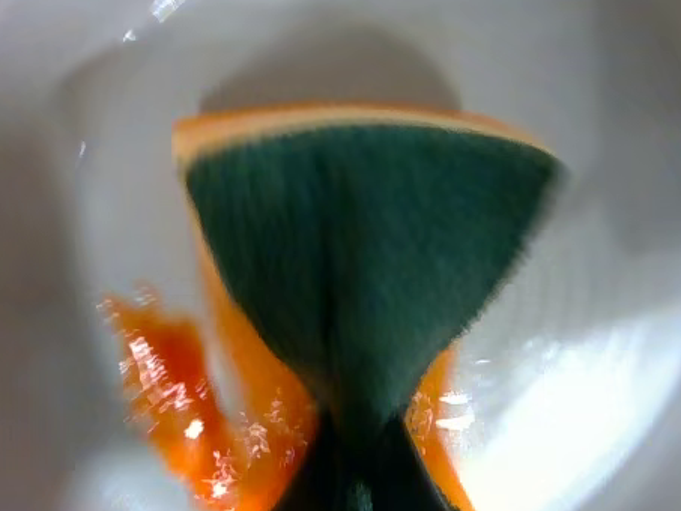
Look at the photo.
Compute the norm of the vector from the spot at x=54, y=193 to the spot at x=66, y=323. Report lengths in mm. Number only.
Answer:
30
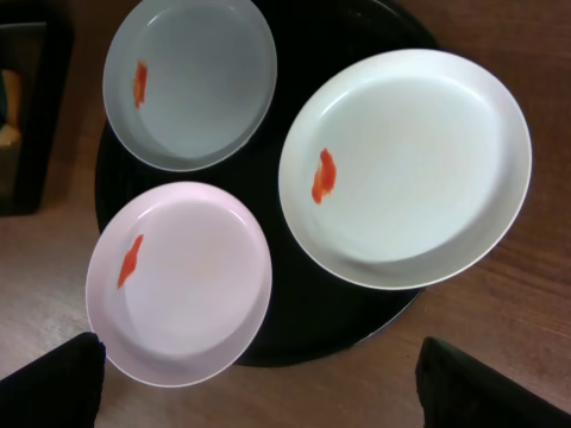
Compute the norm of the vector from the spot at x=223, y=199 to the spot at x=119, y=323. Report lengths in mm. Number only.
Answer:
166
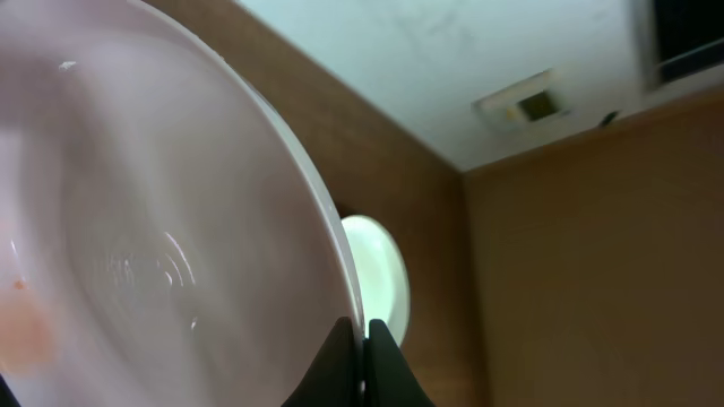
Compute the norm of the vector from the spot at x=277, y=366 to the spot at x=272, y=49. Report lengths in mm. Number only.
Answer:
447
